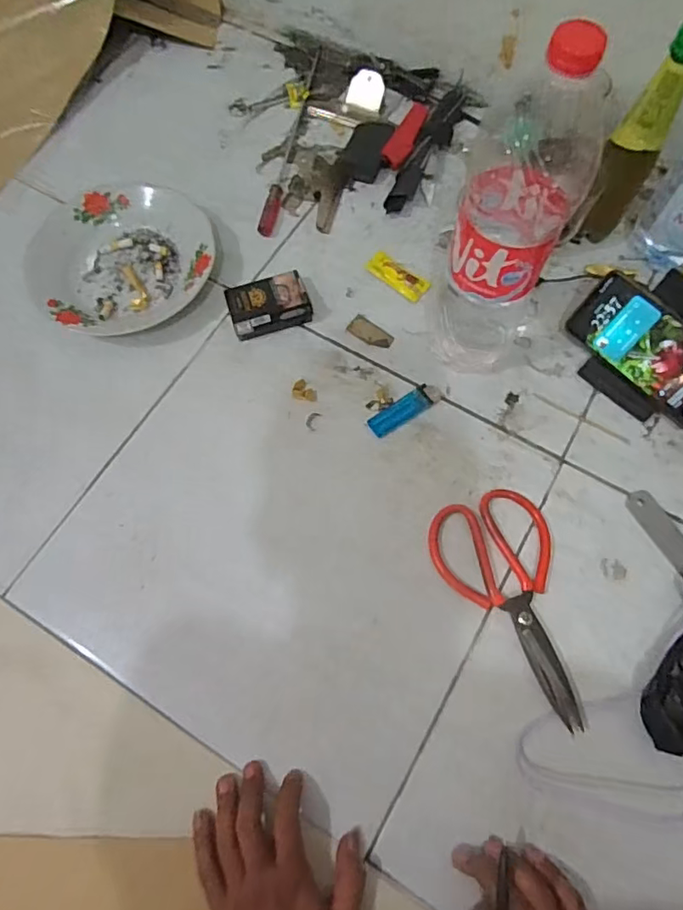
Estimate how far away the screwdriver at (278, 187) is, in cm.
72.8
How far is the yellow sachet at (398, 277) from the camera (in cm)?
64.3
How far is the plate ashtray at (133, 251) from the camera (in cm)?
64.0
